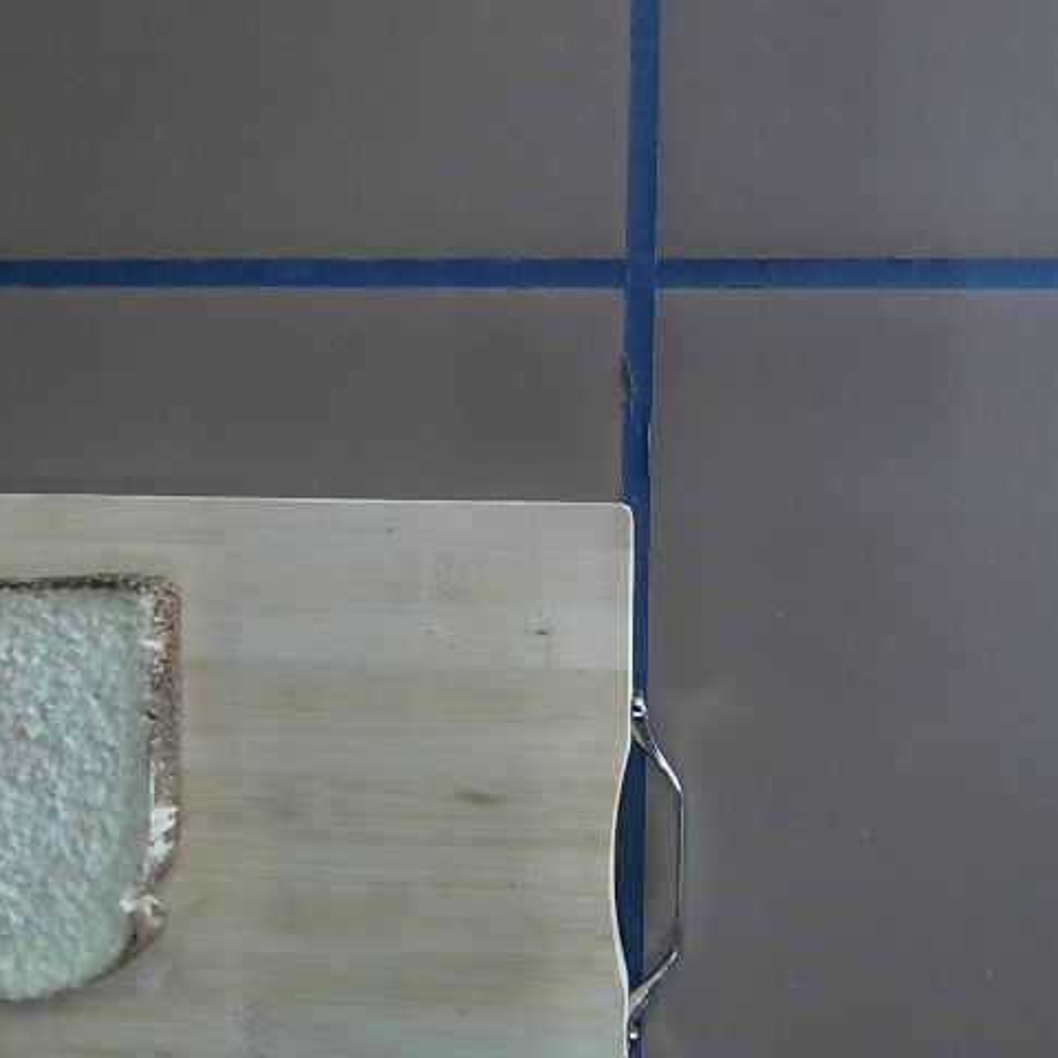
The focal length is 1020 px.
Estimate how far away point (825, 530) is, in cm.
35.1
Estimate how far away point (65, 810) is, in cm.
34.5
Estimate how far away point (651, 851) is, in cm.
35.0
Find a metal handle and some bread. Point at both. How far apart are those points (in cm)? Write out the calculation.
Metal handle: at (640, 997), depth ≈ 34.8 cm
Bread: at (42, 682), depth ≈ 34.6 cm
Offset across the image ≈ 23.0 cm
Depth offset = 34.8 − 34.6 = 0.2 cm
Distance = √(offset across the image² + depth offset²) = √(23.0² + 0.2²) = 23.0 cm
